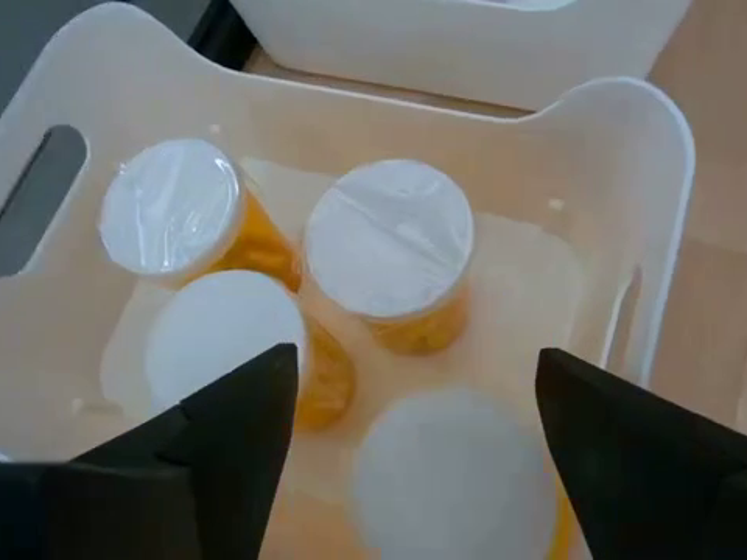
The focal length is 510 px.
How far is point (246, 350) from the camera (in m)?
0.129
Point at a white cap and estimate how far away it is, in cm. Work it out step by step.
Pixel: (388, 241)
Opposite edges: (305, 239), (472, 239)
Size in pixels = 472 − 305 = 167 px
True size ≈ 4.4 cm
Depth = focal length × true size ÷ size in pixels = 510 × 4.4 ÷ 167 = 13.4 cm
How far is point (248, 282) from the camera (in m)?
0.135
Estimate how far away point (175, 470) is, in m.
0.057
